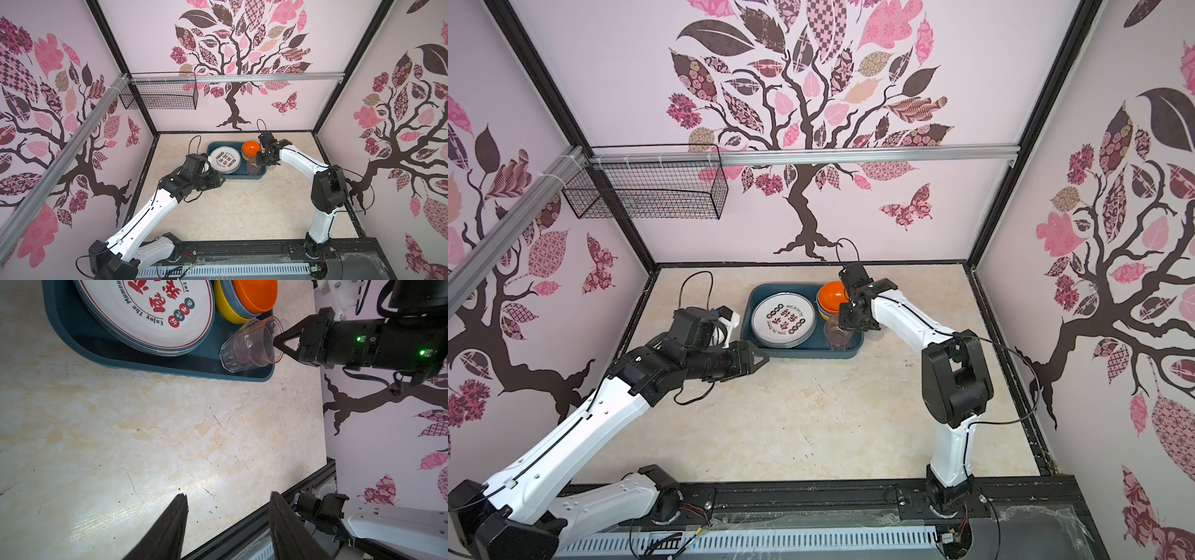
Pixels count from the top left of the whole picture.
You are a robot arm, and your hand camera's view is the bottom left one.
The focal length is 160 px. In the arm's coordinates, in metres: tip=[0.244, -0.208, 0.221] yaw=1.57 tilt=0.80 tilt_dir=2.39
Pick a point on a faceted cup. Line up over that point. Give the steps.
Faceted cup: at (228, 358)
Spot straight below the gripper: (152, 455)
Gap right in the picture ~ 0.132 m
Gap up in the picture ~ 0.175 m
Picture right, in the arm's axes = (cos(yaw), sin(yaw)) = (cos(1.57), sin(1.57)) = (0.001, 1.000)
Picture up, in the arm's axes = (-sin(yaw), cos(yaw)) = (-1.000, 0.001)
Move = gap right * picture right + gap up * picture up = 0.132 * (0.001, 1.000) + 0.175 * (-1.000, 0.001) = (-0.175, 0.132) m
Goal = tip + move = (0.244, -0.208) + (-0.175, 0.132) = (0.069, -0.076) m
Length of the move = sqrt((-0.175)**2 + 0.132**2) = 0.219 m
Lined up already (within 0.02 m)? 0.219 >= 0.02, so no
